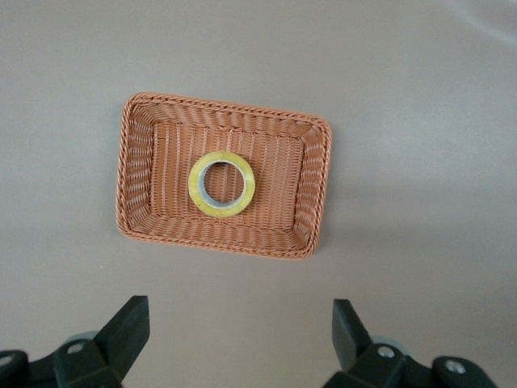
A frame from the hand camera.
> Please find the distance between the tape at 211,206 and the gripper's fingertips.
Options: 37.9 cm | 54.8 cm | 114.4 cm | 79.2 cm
37.9 cm
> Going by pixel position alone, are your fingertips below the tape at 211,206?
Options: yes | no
yes
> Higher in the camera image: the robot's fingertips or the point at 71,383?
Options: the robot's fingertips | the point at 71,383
the robot's fingertips
